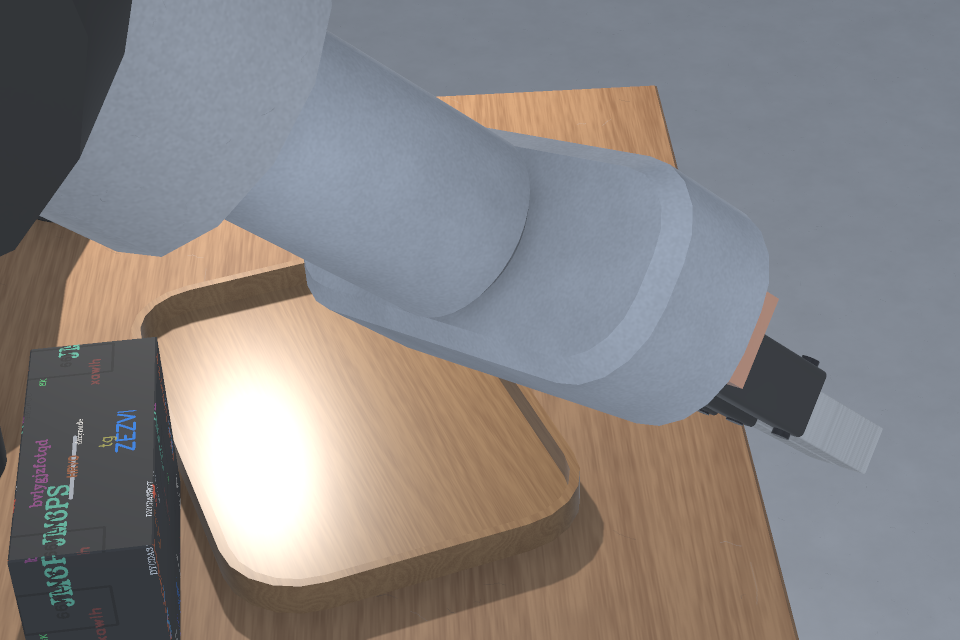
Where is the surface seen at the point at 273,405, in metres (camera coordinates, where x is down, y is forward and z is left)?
(0.048, 1.073, 0.116)

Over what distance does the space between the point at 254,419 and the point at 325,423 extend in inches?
1.59

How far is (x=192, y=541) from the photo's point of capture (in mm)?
987

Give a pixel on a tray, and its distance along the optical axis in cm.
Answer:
[345,447], 104.1 cm

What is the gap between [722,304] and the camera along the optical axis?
14.78 inches

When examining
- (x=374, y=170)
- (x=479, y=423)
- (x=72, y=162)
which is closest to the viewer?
(x=72, y=162)

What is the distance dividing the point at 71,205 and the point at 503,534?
2.110 ft

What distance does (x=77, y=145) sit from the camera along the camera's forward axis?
0.284 m

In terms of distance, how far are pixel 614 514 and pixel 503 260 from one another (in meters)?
0.617

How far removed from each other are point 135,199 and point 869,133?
2260mm

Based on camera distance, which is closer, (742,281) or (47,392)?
(742,281)

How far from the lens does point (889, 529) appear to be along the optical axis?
1877mm

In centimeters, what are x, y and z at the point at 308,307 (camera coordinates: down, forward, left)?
(-0.8, 115.1, 10.4)

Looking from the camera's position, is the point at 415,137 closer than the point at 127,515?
Yes

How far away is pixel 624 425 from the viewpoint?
3.455 feet

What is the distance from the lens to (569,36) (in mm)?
2762

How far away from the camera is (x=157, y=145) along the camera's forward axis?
324mm

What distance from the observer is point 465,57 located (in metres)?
2.720
